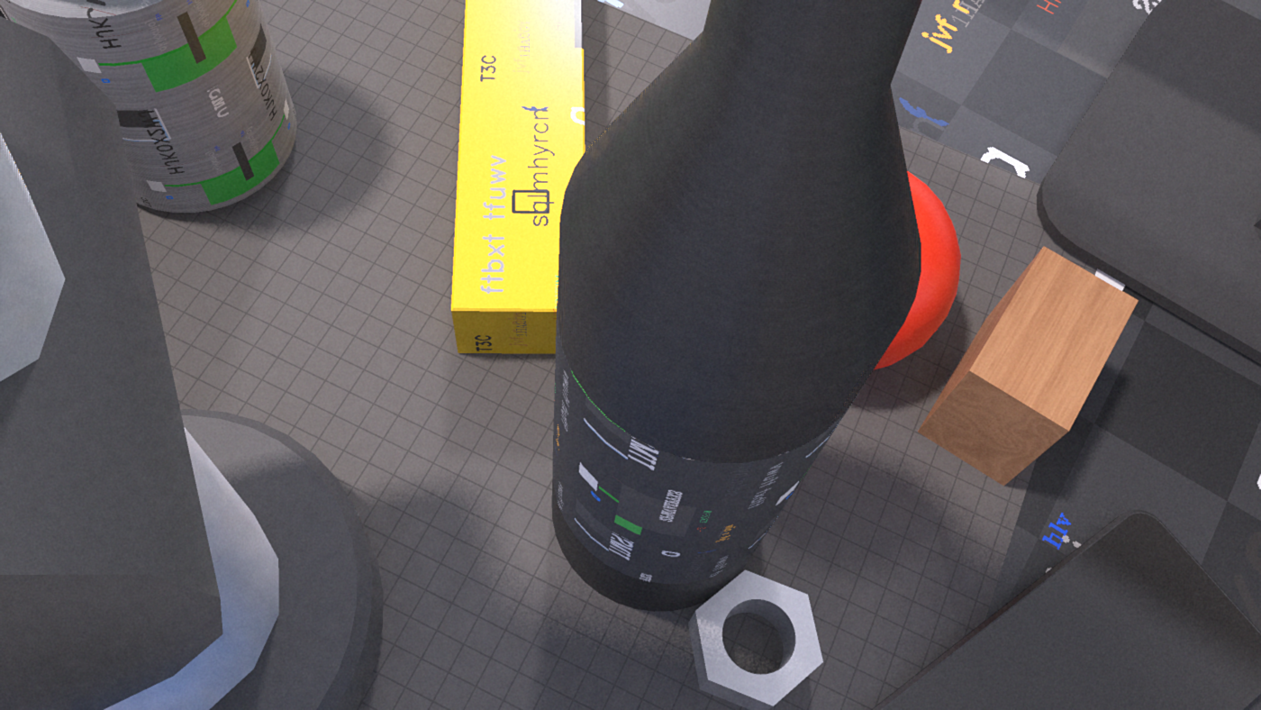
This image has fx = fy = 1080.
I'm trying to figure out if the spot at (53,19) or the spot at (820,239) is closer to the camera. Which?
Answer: The spot at (820,239)
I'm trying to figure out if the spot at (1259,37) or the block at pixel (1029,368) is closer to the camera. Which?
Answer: The block at pixel (1029,368)
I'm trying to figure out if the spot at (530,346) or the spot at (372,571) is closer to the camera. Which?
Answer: The spot at (372,571)
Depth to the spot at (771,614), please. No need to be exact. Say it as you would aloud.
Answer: Thirty-seven centimetres
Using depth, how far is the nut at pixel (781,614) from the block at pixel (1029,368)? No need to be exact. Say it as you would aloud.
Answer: Twelve centimetres
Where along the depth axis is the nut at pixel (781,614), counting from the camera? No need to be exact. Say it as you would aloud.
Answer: Thirty-six centimetres
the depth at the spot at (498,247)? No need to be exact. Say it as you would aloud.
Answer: Thirty-nine centimetres
